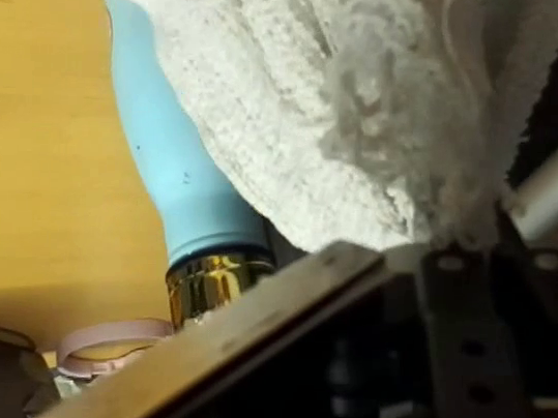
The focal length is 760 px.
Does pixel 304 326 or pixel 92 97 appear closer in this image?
pixel 304 326

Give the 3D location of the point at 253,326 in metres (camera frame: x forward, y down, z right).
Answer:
(0.109, 0.016, -0.003)

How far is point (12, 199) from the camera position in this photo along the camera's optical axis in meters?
0.700

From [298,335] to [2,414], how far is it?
877 millimetres

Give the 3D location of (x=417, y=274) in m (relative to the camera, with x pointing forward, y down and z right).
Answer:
(0.126, 0.011, 0.023)

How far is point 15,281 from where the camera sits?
2.826ft

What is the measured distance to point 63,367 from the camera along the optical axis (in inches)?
43.42

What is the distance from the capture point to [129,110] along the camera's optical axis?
323 mm

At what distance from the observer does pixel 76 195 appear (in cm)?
71.3

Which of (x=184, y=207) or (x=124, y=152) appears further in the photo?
(x=124, y=152)

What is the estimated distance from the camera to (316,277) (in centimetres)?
12.1

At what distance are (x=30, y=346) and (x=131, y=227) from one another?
1.137 ft

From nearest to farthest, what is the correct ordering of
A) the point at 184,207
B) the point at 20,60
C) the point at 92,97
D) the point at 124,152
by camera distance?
1. the point at 184,207
2. the point at 20,60
3. the point at 92,97
4. the point at 124,152

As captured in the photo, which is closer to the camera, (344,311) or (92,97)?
(344,311)

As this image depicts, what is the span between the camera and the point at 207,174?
0.973ft

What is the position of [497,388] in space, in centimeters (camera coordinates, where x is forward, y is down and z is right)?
(8.8, 2.1, 2.5)

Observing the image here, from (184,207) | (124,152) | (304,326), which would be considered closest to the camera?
(304,326)

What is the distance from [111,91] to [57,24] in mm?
85

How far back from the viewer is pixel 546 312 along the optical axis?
0.111 m

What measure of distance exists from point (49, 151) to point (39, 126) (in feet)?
0.121

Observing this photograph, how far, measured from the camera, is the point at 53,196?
0.709m

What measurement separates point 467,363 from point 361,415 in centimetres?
3.7

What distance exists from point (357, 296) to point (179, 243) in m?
0.187
